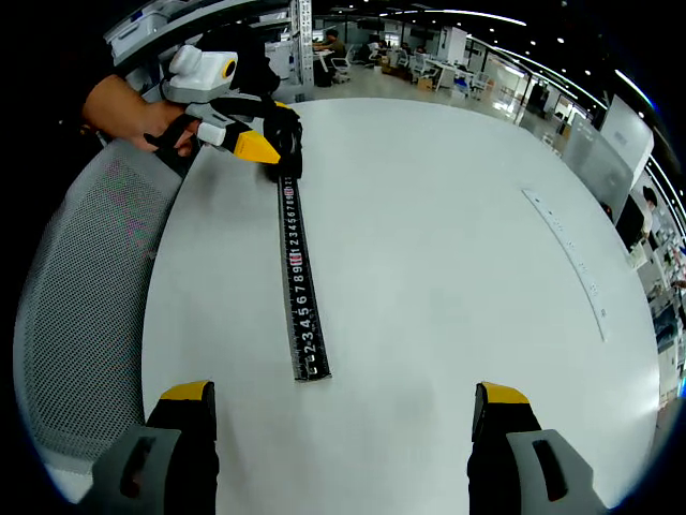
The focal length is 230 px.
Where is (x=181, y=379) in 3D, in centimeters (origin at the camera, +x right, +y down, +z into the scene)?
(-14.5, 9.4, 14.5)

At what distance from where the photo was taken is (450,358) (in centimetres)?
16.0

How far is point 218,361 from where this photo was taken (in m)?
0.156

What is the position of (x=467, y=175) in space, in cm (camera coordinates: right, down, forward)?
(18.0, -14.4, 27.9)

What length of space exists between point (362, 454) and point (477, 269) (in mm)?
195

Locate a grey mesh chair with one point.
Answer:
[98,291]

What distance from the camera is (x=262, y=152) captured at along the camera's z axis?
0.178m

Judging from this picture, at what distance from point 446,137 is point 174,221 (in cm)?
46.6

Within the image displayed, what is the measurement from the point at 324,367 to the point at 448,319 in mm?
110

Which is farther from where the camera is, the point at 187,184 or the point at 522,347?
the point at 187,184

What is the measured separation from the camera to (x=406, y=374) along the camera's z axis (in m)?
0.155

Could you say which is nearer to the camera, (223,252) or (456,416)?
(456,416)

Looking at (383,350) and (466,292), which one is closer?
(383,350)

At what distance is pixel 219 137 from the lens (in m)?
0.156

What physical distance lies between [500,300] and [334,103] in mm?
529

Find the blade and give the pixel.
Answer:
(297, 291)

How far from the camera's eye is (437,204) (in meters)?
0.243

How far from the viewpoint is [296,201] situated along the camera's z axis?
0.763ft

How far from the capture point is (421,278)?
0.195 metres
